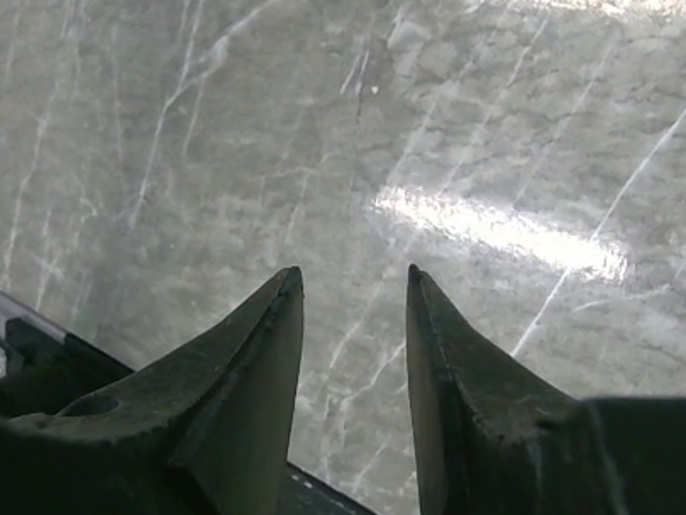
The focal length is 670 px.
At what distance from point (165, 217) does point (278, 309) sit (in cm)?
39.0

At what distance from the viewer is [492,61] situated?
314 millimetres

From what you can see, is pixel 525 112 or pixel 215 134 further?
pixel 215 134

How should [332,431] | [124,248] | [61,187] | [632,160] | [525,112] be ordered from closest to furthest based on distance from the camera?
[632,160] → [525,112] → [332,431] → [124,248] → [61,187]

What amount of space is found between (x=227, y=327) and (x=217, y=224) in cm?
35.3

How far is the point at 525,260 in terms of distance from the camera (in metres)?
0.327

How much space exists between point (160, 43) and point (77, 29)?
98mm

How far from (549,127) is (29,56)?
44.6cm

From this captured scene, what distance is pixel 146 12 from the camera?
1.489 feet

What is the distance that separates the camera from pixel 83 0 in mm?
493

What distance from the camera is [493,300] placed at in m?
0.342

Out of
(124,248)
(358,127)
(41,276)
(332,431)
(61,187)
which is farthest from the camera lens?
(41,276)

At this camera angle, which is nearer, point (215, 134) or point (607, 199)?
point (607, 199)

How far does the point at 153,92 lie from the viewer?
0.467 meters

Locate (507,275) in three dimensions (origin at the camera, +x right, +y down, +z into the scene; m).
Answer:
(0.083, 0.009, 0.334)

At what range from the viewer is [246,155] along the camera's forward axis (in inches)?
16.73

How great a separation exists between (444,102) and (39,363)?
17.95 inches

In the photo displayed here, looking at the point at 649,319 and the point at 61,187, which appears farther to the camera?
the point at 61,187

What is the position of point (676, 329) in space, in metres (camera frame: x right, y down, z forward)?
(0.148, 0.032, 0.291)

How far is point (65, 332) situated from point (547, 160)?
0.461 metres

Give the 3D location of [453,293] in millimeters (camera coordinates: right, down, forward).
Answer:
(59, 19, 355)

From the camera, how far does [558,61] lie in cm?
29.5

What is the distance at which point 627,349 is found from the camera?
306mm
